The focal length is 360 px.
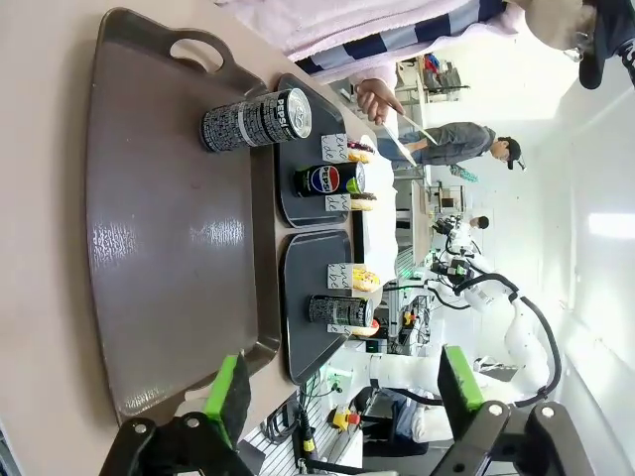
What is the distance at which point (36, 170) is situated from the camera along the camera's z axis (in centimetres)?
22.2

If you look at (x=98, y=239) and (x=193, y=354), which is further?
(x=193, y=354)

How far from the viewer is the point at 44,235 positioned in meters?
0.232

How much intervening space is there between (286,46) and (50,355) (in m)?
0.662

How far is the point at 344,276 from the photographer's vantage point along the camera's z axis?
0.698 m

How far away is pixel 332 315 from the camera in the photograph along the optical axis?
62.4 centimetres

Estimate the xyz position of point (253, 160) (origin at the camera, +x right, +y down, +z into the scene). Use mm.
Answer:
(-82, -124, 506)

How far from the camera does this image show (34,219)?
22.2 centimetres

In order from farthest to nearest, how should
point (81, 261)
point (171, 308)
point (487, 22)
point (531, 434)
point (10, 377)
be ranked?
point (487, 22) → point (171, 308) → point (81, 261) → point (10, 377) → point (531, 434)

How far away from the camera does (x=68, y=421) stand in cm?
23.5

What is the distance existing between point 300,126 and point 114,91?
0.635ft

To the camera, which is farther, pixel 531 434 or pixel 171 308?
pixel 171 308

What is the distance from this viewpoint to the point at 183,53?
14.47 inches

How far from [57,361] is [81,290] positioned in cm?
6.7

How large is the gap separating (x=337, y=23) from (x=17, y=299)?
662 mm

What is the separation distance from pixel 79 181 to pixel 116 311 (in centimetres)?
12.6

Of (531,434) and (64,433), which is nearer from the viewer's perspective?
(531,434)

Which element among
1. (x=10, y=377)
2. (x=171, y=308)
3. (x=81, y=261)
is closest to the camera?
(x=10, y=377)

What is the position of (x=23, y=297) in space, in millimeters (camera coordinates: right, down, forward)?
(-219, 40, 211)

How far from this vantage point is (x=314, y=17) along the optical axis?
58.5cm

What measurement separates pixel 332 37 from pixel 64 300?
63.2cm

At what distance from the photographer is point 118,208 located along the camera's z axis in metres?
0.310

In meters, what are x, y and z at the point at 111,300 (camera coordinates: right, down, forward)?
(-0.186, 0.052, 0.300)
